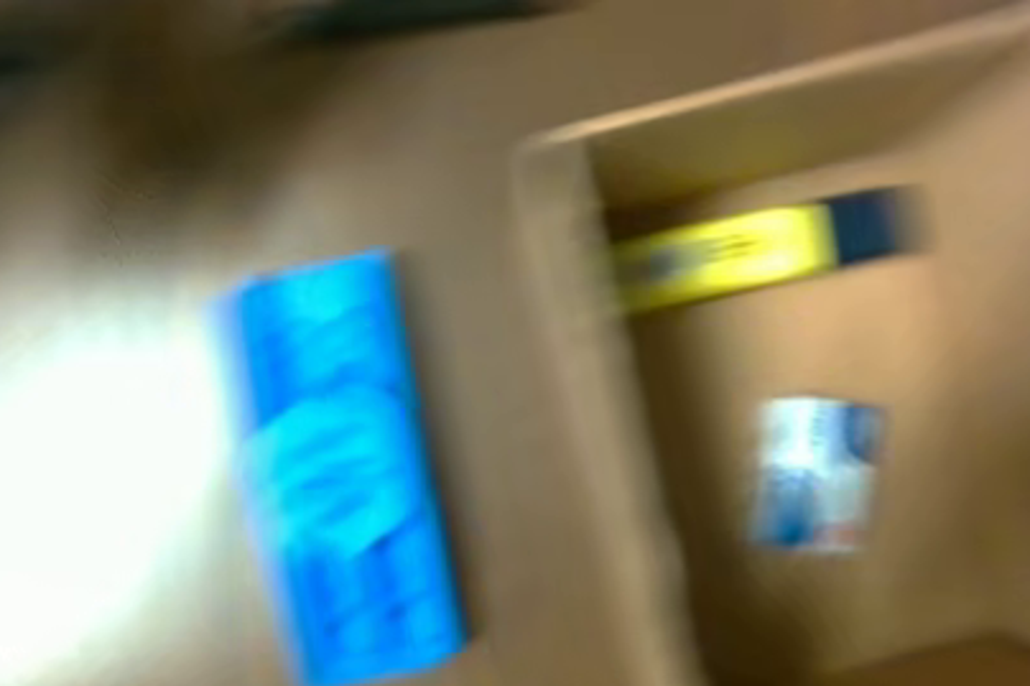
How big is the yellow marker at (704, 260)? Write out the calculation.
True size ≈ 7.3 cm
Edges: (619, 279), (831, 232)
Size in pixels = √((831 - 619)² + (279 - 232)²) = 217 px
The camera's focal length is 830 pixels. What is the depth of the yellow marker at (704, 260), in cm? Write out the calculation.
Distance from the camera = focal length · true size / size in pixels = 830 · 7.3 / 217 = 27.9 cm
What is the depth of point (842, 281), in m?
0.296
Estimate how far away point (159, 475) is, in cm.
30.5
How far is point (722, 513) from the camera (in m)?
0.302
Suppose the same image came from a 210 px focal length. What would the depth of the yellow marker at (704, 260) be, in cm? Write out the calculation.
Distance from the camera = focal length · true size / size in pixels = 210 · 7.3 / 217 = 7.1 cm
